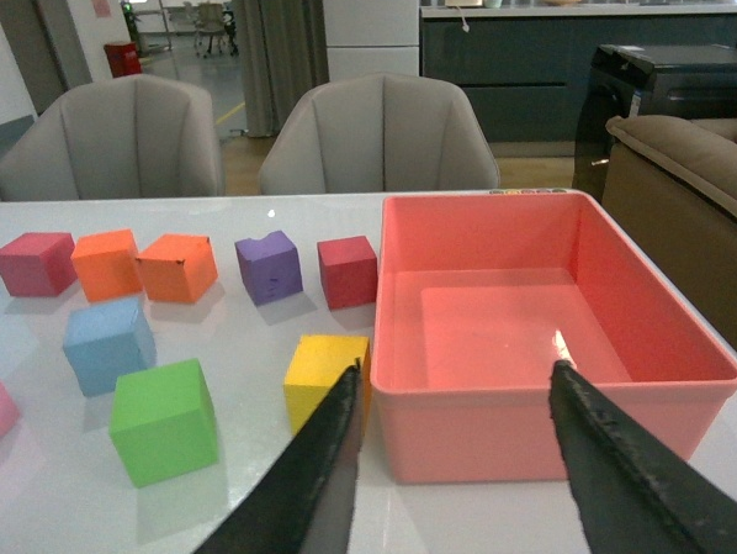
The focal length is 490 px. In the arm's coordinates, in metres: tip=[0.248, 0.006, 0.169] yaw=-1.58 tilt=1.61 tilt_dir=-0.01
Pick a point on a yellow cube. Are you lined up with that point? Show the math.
Yellow cube: at (314, 375)
Spot straight below the gripper: below the picture
Offset right in the picture ≈ -0.077 m
Offset up in the picture ≈ 0.221 m
Picture right, in the arm's axes = (cos(yaw), sin(yaw)) = (cos(-1.58), sin(-1.58)) = (-0.009, -1.000)
Picture up, in the arm's axes = (-sin(yaw), cos(yaw)) = (1.000, -0.009)
Move = offset right × picture right + offset up × picture up = -0.077 × (-0.009, -1.000) + 0.221 × (1.000, -0.009) = (0.222, 0.075) m
Goal = tip + move = (0.248, 0.006) + (0.222, 0.075) = (0.470, 0.081) m
Distance to move = √(0.222² + 0.075²) = 0.234 m
Lined up (within 0.02 m)? 0.234 ≥ 0.02, so no
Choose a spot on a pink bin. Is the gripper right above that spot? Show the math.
Pink bin: at (468, 431)
Spot straight below the gripper: below the picture
Offset right in the picture ≈ 0.036 m
Offset up in the picture ≈ 0.162 m
Picture right, in the arm's axes = (cos(yaw), sin(yaw)) = (cos(-1.58), sin(-1.58)) = (-0.009, -1.000)
Picture up, in the arm's axes = (-sin(yaw), cos(yaw)) = (1.000, -0.009)
Move = offset right × picture right + offset up × picture up = 0.036 × (-0.009, -1.000) + 0.162 × (1.000, -0.009) = (0.162, -0.037) m
Goal = tip + move = (0.248, 0.006) + (0.162, -0.037) = (0.410, -0.031) m
Distance to move = √(0.162² + (-0.037)²) = 0.166 m
Lined up (within 0.02 m)? 0.166 ≥ 0.02, so no
